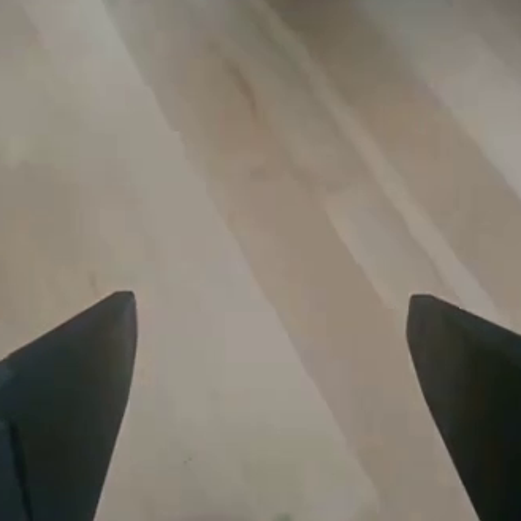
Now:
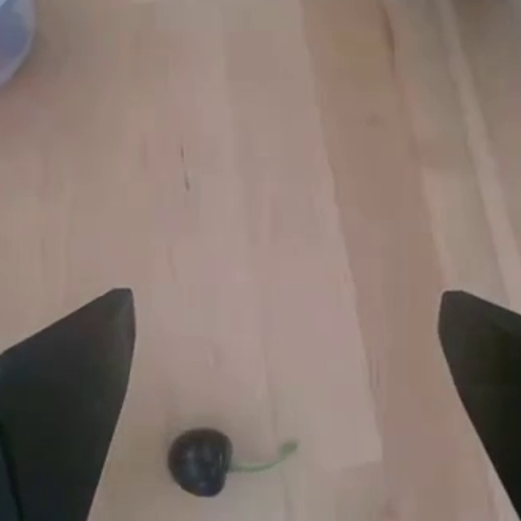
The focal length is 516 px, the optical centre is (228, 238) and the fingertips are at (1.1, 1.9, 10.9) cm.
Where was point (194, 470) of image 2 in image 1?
out of view
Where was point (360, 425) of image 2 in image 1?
[344, 472]
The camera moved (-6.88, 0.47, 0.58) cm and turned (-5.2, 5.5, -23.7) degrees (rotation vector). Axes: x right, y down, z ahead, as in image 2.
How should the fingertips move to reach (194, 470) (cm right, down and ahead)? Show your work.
Same point in image 1: out of view, so can't triangulate
Depth by eye ≈ 18.9 cm
Right of the camera = (x − centre x) × depth / focal length = (194 − 228) × 18.9 / 516 = -1.2 cm
Down from the camera = (y − centre y) × depth / focal length = (470 − 238) × 18.9 / 516 = 8.5 cm
From the fingertips = (right, down, depth) − fingertips = (-1.2, 8.5, 18.9) − (1.1, 1.9, 10.9) = (-2.3, 6.6, 8.0) cm
If I closed now, would that point be between the fingertips? no
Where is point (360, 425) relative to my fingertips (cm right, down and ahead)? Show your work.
Same point in image 1: (344, 472)
Lens distortion: small
Without the rotation = (344, 472) rotated by (5.2, -5.5, 23.7) degrees = (202, 433)
Disparity in x = 202 − 360 = -158 px
Pixels from centre = 202 − 228 = -26 px
Depth = (focal length × move right − pixels from centre × move ahead) / disparity = (516 × (-6.88) − (-26) × 0.58) / (-158) = (-3550.08 − (-15.08)) / (-158) = -3535 / (-158) = 22.4 cm
Right of the camera = (x − centre x) × depth / focal length = (360 − 228) × 22.4 / 516 = 5.7 cm
Down from the camera = (y − centre y) × depth / focal length = (425 − 238) × 22.4 / 516 = 8.1 cm
From the fingertips = (right, down, depth) − fingertips = (5.7, 8.1, 22.4) − (1.1, 1.9, 10.9) = (4.6, 6.2, 11.5) cm
If I closed now, would that point be between the fingertips? no
